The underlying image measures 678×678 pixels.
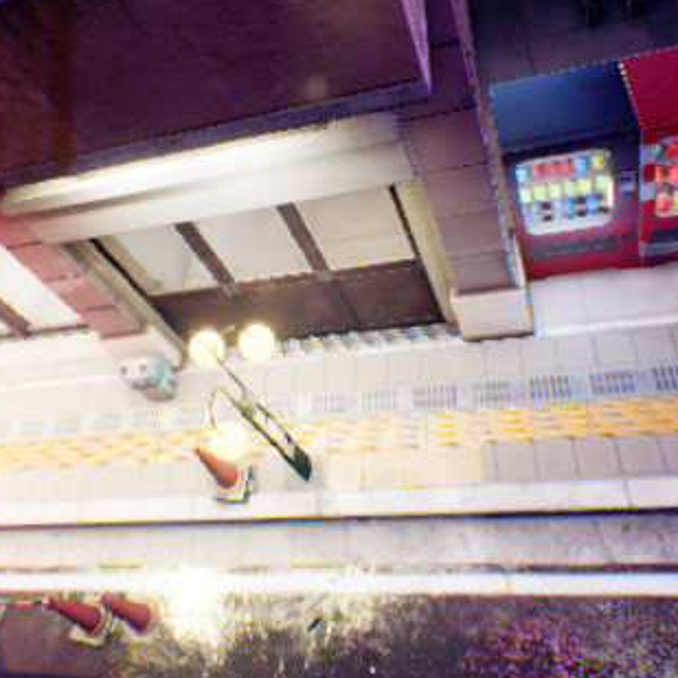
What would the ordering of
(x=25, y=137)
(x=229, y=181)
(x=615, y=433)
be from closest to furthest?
1. (x=25, y=137)
2. (x=229, y=181)
3. (x=615, y=433)

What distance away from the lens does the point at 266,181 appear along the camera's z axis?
5468 millimetres

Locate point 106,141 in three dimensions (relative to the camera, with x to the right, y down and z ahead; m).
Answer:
(-1.37, -1.16, 3.88)

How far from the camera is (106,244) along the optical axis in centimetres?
690

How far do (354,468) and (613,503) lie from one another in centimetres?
231

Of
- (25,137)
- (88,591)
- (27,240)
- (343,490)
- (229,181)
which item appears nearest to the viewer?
(25,137)

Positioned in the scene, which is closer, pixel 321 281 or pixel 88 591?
pixel 321 281

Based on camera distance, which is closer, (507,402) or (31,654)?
(507,402)

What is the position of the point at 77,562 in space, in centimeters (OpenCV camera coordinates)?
(-284, 230, 797)

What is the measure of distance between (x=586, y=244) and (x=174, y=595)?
537 cm

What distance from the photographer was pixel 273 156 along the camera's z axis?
201 inches

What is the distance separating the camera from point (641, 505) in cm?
647

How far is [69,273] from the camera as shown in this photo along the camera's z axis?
22.4 ft

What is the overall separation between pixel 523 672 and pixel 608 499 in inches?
60.6

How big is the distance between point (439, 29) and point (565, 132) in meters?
2.12

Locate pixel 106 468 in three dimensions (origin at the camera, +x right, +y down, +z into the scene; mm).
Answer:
(-2652, 1376, 8179)

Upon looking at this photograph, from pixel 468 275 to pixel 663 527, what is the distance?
2.60m

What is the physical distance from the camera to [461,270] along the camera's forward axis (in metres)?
6.55

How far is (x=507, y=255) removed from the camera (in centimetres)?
632

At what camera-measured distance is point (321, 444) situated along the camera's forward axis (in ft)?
24.8

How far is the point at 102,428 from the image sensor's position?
8.45 metres

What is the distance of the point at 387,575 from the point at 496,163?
4811 millimetres

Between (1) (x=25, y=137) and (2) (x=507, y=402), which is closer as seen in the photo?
(1) (x=25, y=137)
